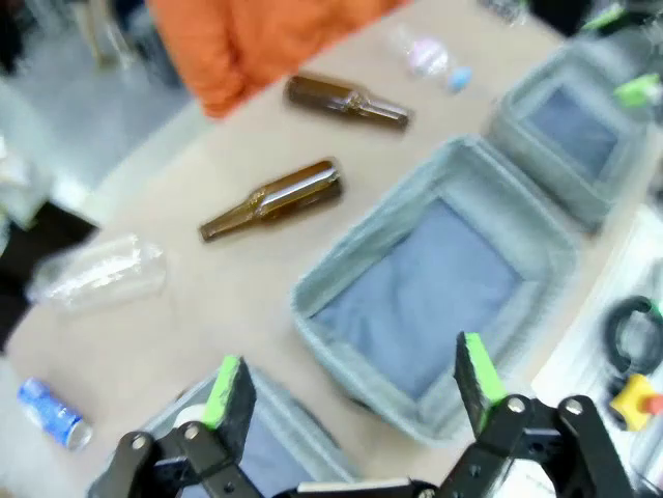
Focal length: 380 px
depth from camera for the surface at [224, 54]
About 0.586 m.
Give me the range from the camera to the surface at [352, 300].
About 0.455 m.
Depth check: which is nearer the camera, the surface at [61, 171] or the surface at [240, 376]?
The surface at [240, 376].
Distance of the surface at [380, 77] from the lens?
About 0.582 m.
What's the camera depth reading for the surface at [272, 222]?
About 0.501 m.
